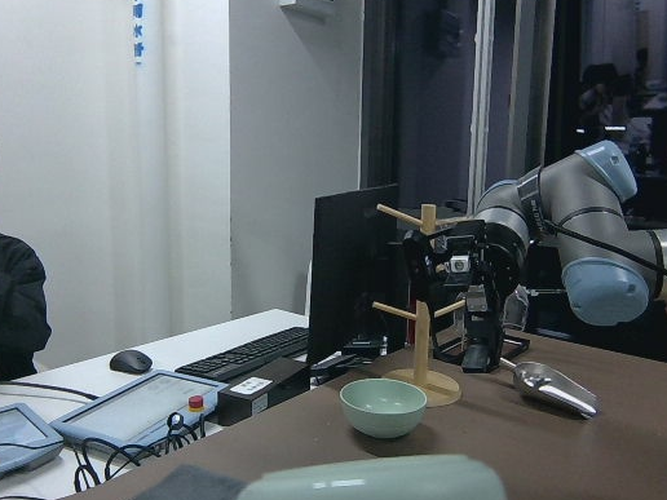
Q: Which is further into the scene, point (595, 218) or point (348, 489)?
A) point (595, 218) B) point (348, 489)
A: A
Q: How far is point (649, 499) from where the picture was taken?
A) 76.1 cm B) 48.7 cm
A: A
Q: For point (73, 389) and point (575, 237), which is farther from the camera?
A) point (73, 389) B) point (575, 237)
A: A
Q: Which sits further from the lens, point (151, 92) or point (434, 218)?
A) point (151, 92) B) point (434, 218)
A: A
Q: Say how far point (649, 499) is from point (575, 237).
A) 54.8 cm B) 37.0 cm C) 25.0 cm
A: B
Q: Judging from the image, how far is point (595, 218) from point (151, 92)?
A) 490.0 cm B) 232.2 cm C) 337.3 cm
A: B
